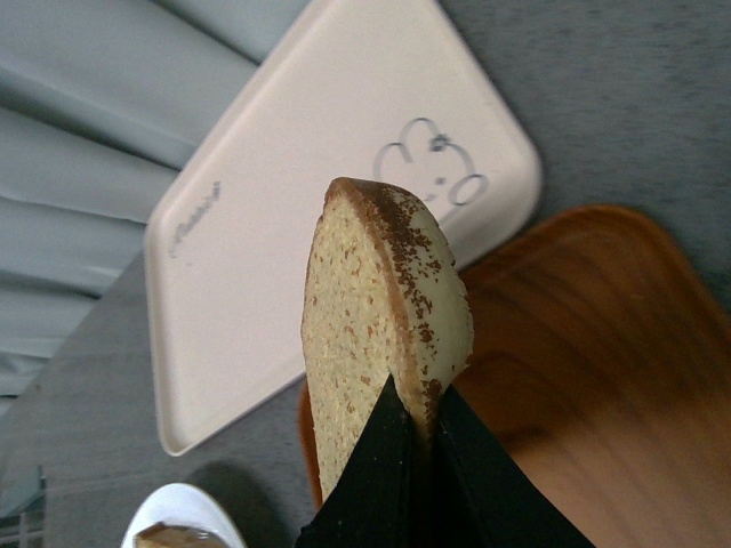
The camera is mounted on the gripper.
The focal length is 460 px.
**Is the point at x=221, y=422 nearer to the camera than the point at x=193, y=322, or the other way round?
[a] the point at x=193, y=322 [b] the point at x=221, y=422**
[b]

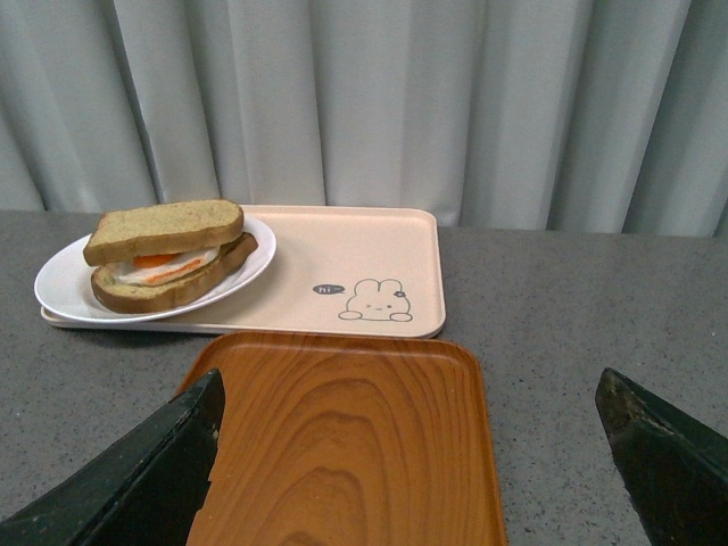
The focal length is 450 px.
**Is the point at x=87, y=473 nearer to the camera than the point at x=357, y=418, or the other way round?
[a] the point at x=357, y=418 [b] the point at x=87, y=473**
[b]

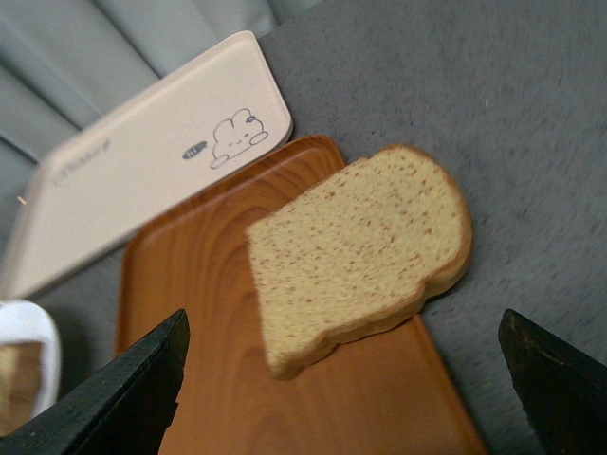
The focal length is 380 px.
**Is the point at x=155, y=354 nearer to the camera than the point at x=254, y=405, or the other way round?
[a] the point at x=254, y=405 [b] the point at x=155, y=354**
[b]

